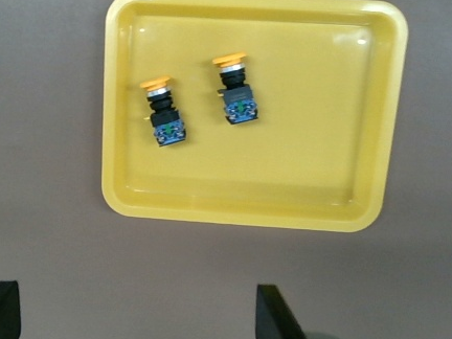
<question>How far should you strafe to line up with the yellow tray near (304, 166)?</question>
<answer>Right 18.1 centimeters</answer>
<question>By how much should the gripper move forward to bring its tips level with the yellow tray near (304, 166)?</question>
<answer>33.5 centimeters</answer>
